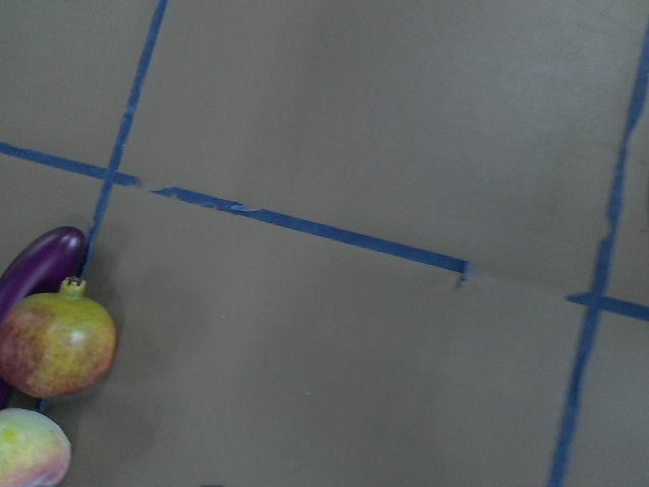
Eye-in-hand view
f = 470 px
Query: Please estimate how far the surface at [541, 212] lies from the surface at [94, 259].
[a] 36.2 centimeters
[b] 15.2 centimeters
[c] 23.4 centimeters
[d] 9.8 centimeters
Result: [a]
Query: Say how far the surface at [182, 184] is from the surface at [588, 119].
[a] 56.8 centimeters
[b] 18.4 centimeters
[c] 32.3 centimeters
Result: [c]
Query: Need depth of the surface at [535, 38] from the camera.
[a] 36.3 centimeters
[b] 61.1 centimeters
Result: [a]
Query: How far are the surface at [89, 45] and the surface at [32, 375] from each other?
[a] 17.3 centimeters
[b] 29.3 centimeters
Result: [b]
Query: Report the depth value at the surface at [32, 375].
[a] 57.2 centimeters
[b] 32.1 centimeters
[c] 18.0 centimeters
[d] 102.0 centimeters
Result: [b]
